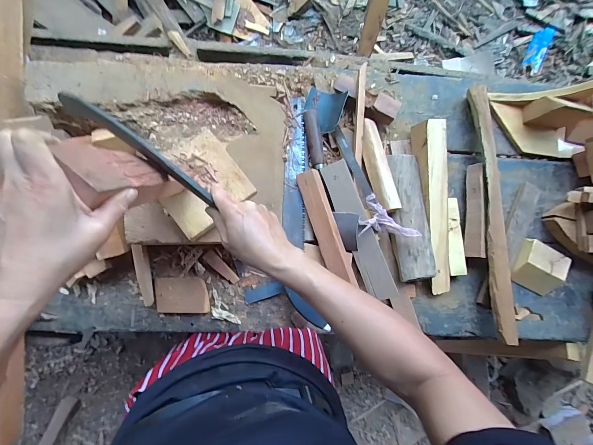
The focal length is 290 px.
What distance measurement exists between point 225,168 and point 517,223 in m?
0.703

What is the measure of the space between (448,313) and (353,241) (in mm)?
312

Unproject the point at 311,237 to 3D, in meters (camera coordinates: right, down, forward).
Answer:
(0.032, 0.032, 0.642)

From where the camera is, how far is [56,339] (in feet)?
2.086

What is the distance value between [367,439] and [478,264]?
1027 mm

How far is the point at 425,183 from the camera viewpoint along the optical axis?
0.674 meters

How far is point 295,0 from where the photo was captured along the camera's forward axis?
126.0cm

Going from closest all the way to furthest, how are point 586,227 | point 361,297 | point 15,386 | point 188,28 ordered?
1. point 361,297
2. point 15,386
3. point 586,227
4. point 188,28

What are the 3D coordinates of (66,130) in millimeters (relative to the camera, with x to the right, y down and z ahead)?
(-427, -171, 546)

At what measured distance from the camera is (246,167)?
22.49 inches

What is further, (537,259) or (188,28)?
(188,28)

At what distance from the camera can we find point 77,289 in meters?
0.629

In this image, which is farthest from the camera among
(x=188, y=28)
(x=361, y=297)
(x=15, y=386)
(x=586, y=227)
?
(x=188, y=28)

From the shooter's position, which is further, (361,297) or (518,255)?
(518,255)

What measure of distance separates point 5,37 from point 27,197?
21.38 inches

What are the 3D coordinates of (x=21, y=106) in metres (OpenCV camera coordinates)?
(-0.514, -0.217, 0.549)

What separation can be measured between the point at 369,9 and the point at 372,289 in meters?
1.071

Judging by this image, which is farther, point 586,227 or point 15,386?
point 586,227

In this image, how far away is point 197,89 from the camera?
0.532 meters

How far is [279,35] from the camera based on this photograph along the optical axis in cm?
130.2

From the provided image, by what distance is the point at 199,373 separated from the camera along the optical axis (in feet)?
1.157

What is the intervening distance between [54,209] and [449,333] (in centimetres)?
77.7

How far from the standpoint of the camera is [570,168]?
73.9cm
